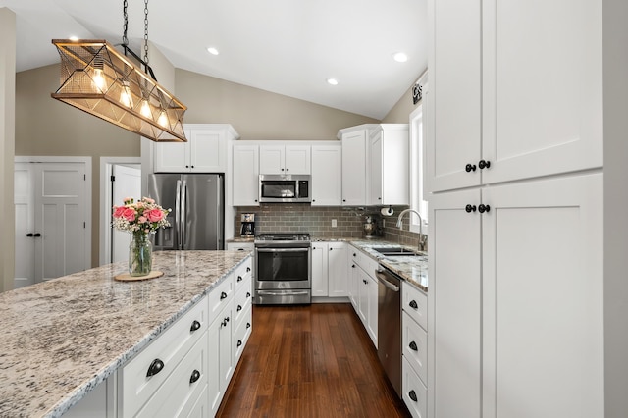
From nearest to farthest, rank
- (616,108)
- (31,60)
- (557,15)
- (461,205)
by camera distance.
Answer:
(616,108) < (557,15) < (461,205) < (31,60)

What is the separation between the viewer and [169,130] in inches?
81.0

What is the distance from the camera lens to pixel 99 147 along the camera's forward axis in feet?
14.5

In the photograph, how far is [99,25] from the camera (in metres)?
3.63

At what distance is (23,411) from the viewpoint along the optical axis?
21.1 inches

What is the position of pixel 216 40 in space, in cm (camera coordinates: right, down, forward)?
(-114, -197, 334)

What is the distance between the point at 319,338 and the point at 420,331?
158 cm

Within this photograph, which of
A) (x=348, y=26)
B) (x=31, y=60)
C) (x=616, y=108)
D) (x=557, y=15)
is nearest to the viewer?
(x=616, y=108)

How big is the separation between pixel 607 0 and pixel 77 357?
140cm

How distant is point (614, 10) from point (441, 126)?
699mm

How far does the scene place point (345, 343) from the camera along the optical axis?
107 inches

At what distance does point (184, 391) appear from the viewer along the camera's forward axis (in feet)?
3.93

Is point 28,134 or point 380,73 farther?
point 28,134

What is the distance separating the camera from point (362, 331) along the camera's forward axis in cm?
304

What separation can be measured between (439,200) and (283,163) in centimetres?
310

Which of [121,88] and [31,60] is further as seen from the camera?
[31,60]

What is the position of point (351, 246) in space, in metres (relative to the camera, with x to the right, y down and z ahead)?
(0.49, 0.49, 3.71)

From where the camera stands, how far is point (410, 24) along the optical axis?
89.3 inches

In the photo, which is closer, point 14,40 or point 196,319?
point 196,319

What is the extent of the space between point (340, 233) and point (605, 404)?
394cm

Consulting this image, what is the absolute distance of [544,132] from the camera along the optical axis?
0.68 m

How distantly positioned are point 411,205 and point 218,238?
2431mm

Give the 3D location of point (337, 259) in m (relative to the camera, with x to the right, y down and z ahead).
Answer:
(0.31, 0.69, 3.89)
